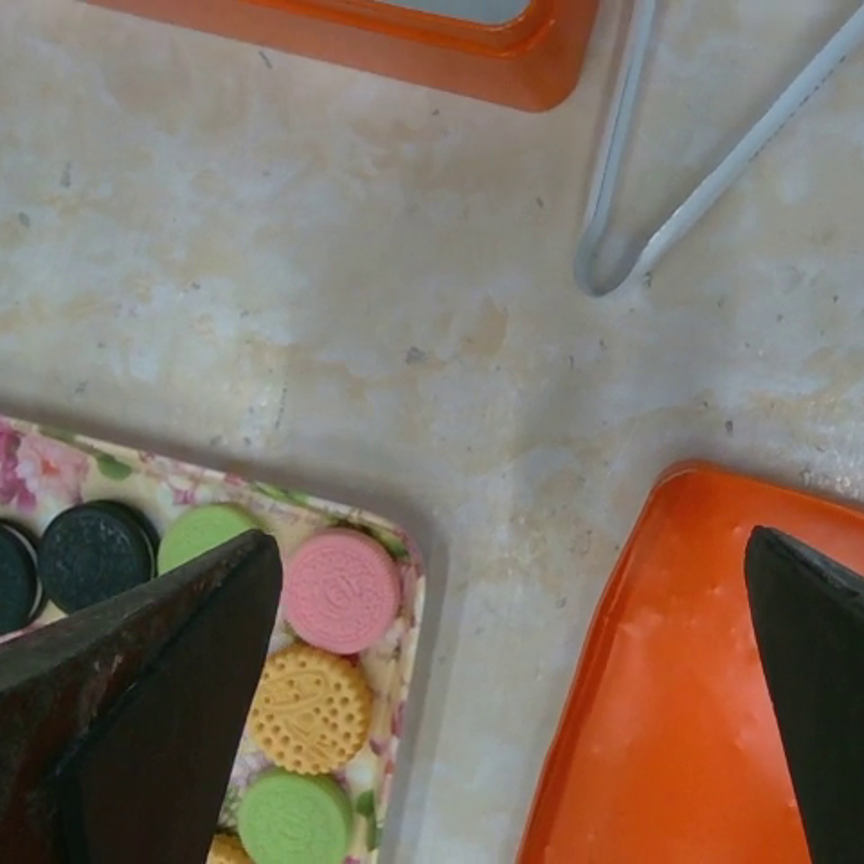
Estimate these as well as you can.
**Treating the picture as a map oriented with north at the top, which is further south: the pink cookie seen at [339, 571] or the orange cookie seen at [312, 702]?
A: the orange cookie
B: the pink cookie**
A

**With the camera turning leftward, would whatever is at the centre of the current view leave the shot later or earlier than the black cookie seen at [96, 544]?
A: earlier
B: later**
A

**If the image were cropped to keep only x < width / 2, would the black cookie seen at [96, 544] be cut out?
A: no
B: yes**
A

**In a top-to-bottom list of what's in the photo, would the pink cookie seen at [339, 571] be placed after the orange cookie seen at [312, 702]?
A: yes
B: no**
B

